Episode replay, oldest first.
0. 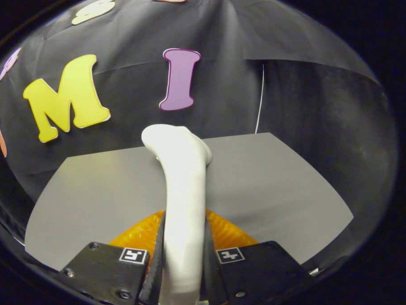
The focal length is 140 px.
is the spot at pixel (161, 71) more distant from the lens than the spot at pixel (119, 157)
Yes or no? Yes
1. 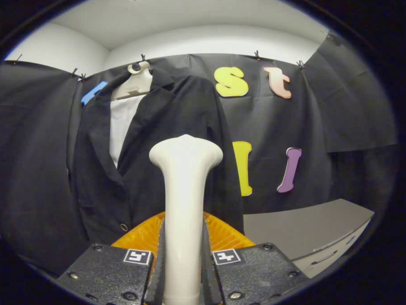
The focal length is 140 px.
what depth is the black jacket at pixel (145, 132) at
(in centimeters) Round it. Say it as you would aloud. Twenty-seven centimetres
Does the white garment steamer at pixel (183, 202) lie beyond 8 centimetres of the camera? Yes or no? Yes
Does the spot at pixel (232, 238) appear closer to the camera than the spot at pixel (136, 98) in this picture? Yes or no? Yes
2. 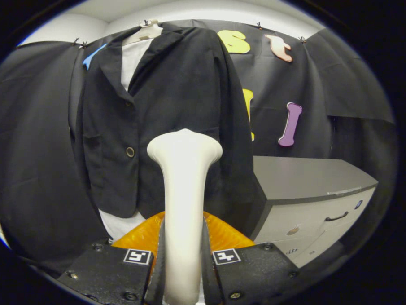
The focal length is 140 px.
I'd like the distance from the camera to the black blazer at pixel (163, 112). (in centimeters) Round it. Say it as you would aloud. Twenty-six centimetres
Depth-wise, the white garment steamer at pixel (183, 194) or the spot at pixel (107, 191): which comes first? The white garment steamer at pixel (183, 194)
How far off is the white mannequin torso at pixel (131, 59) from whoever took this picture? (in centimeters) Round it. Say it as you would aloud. Twenty-six centimetres
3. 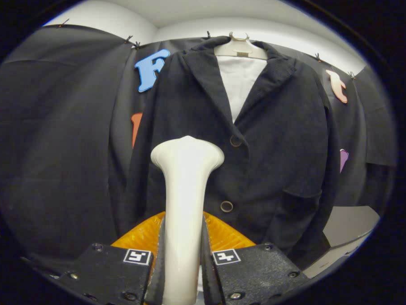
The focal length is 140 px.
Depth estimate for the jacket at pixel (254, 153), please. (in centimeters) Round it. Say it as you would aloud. Twenty-two centimetres
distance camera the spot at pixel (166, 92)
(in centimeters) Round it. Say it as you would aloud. Twenty-eight centimetres
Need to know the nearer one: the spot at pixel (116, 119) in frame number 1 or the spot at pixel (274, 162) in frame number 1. The spot at pixel (116, 119) in frame number 1
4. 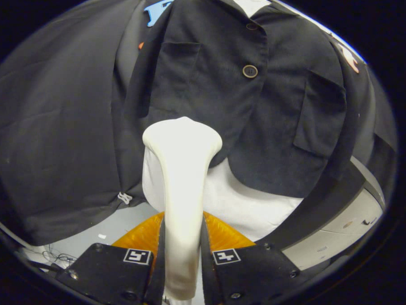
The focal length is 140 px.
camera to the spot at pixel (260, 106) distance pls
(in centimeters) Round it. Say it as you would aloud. Nineteen centimetres
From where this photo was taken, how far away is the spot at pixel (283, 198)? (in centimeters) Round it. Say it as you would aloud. Twenty-one centimetres
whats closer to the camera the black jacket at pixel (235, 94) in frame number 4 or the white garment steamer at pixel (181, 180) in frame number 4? The white garment steamer
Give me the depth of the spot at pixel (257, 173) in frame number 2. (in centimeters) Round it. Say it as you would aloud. Thirty-five centimetres
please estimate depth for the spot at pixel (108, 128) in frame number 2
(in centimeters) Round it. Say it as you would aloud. Twenty-seven centimetres
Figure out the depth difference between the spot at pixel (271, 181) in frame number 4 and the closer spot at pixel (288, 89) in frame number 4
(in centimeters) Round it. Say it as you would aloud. Five centimetres
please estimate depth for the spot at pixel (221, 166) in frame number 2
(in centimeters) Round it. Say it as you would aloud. Twenty-nine centimetres
